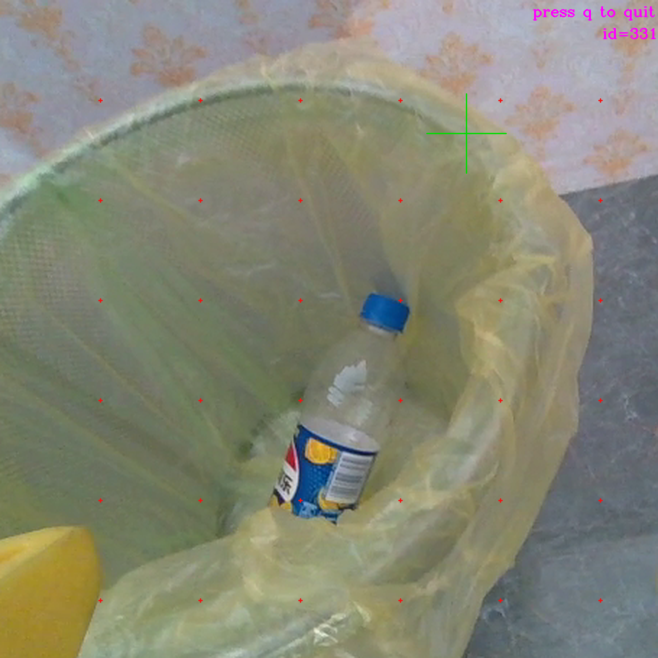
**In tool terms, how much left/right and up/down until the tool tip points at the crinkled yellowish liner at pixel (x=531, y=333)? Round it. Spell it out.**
Right by four centimetres, up by zero centimetres

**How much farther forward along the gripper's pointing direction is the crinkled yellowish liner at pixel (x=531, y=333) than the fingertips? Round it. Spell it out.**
Eight centimetres

